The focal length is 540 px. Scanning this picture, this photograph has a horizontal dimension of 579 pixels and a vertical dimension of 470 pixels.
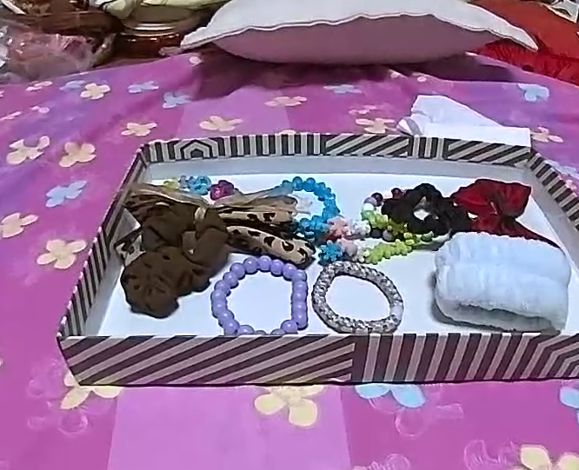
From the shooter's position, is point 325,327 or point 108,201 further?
point 108,201

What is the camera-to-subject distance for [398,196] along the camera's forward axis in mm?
409

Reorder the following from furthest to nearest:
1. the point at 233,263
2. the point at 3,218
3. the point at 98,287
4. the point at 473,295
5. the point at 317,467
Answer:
1. the point at 3,218
2. the point at 233,263
3. the point at 98,287
4. the point at 473,295
5. the point at 317,467

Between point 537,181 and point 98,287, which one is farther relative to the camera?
point 537,181

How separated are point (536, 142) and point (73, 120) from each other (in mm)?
510

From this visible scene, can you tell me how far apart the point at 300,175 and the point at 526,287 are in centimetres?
22.2

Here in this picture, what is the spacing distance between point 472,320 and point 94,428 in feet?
0.712

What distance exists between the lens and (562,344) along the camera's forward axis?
0.813 feet

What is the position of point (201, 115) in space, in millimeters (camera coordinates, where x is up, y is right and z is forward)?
(134, -94, 575)

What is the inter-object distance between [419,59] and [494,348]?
521mm

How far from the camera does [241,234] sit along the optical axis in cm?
34.3

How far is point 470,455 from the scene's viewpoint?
23.0 centimetres

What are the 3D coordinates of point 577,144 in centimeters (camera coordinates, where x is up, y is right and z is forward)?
(12.0, 32.6, 54.8)

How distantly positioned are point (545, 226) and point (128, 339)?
1.061ft

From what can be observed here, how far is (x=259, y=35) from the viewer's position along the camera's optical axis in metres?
0.580

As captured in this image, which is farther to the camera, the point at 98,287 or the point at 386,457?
the point at 98,287

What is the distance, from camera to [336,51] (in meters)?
0.641

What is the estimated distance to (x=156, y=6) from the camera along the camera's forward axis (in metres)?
0.879

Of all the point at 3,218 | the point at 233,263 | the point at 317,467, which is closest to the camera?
the point at 317,467

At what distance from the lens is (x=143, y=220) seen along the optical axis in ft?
1.165

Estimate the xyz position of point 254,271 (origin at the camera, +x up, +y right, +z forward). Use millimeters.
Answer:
(-23, -22, 340)

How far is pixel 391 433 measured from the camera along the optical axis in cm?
24.2

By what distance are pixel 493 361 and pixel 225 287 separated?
16.1 centimetres
